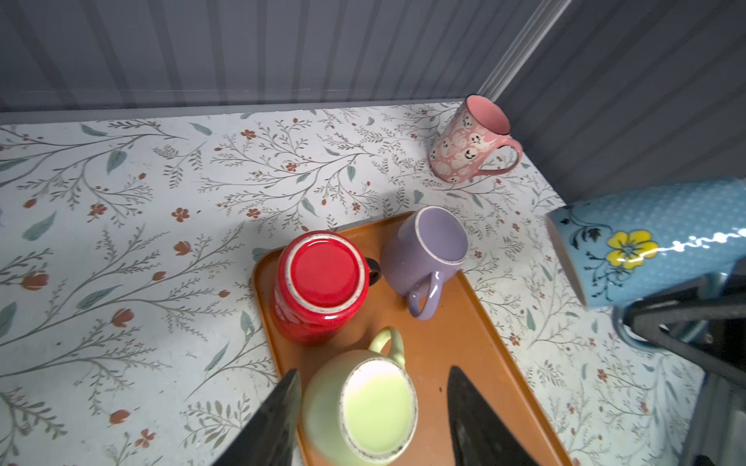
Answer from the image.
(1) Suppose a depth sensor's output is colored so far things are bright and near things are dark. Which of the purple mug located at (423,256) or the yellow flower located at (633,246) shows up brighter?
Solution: the purple mug
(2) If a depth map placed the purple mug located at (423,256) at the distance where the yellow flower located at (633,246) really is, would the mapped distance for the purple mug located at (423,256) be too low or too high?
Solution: too low
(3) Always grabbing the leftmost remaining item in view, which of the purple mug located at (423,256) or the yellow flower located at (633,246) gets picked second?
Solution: the yellow flower
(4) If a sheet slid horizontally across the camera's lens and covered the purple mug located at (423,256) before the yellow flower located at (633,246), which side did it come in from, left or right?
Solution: left
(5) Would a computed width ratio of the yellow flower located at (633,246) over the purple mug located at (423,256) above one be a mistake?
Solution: yes
